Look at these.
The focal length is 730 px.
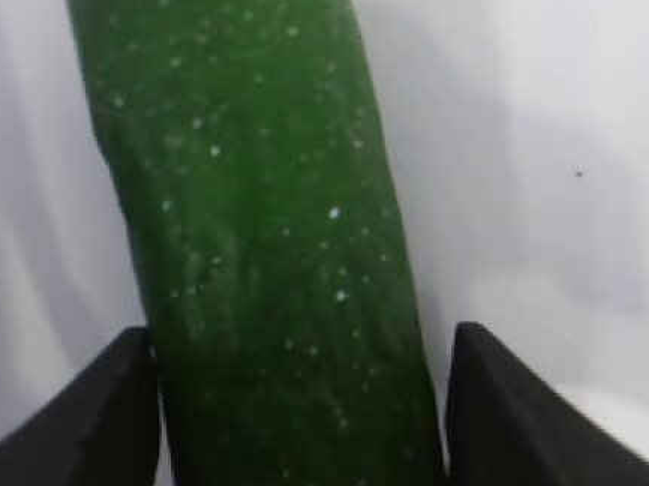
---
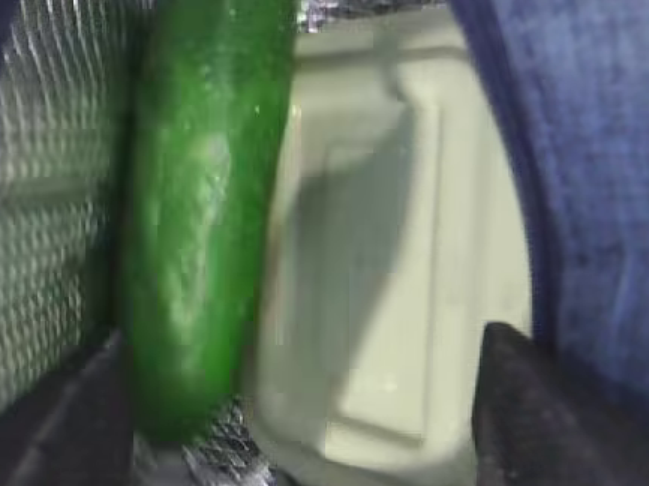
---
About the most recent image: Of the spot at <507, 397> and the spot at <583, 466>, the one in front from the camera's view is the spot at <583, 466>.
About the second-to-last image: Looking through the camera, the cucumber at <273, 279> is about 96 millimetres away.
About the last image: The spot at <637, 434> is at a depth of 87 millimetres.
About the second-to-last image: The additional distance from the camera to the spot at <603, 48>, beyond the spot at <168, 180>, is 23 millimetres.
